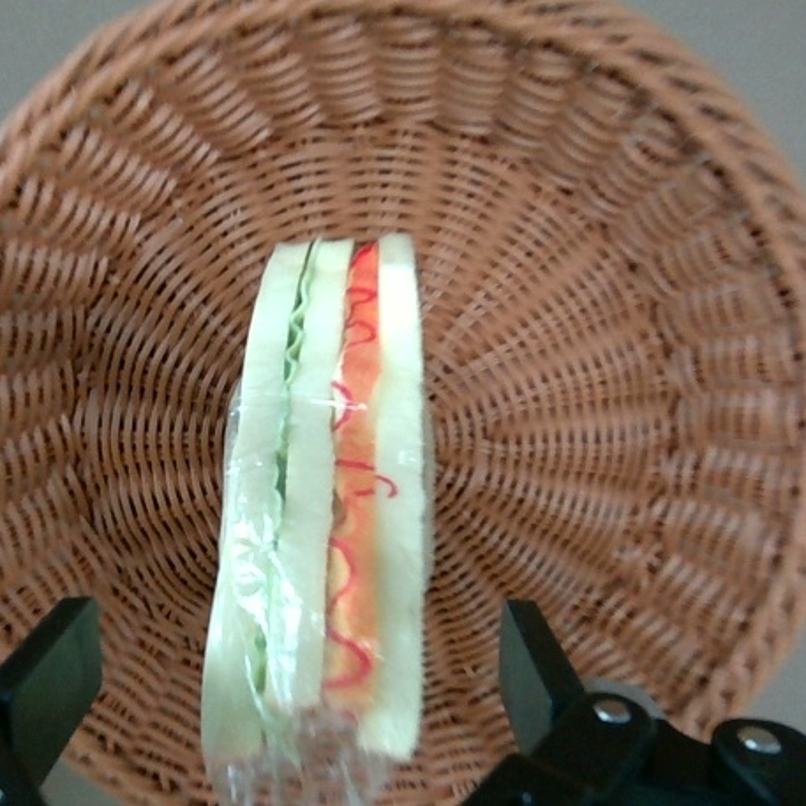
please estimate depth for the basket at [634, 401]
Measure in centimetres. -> It's 24.9 cm away.
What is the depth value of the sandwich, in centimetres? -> Its depth is about 15.7 cm.
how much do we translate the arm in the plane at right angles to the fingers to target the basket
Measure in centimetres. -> Slide 11.4 cm to the right and 3.4 cm up.
